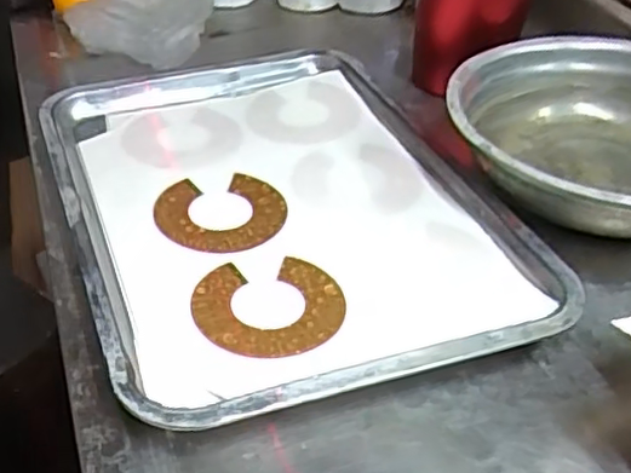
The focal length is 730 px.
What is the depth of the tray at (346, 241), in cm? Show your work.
Edge pixels: (111, 387), (568, 264)
Real size ≈ 30.6 cm
Size in the image = √((568 - 111)² + (387 - 264)²) = 473 px
Distance from the camera = focal length · real size / size in the image = 730 · 30.6 / 473 = 47.2 cm
